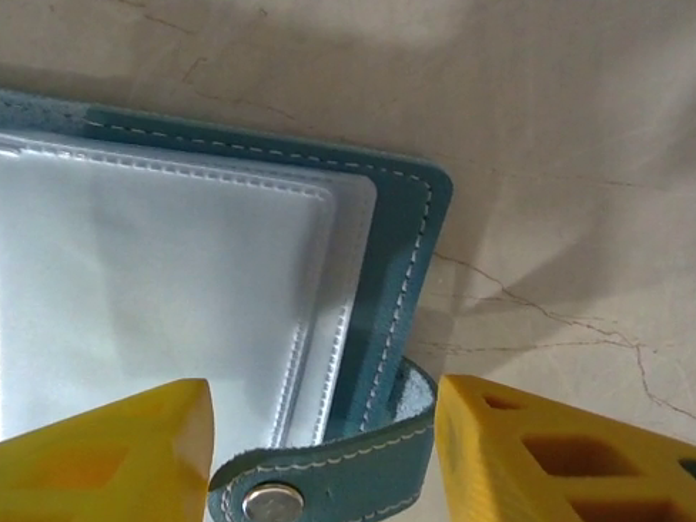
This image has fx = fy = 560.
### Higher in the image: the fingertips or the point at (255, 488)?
the fingertips

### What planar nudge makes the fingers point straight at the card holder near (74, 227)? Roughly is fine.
0.04 m left, then 0.03 m up

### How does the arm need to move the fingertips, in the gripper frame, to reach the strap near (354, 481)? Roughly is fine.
0.01 m right, then 0.01 m down, then 0.01 m back

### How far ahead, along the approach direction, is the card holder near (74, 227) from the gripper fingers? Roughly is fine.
0.01 m

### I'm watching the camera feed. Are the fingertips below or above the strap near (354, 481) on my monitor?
above

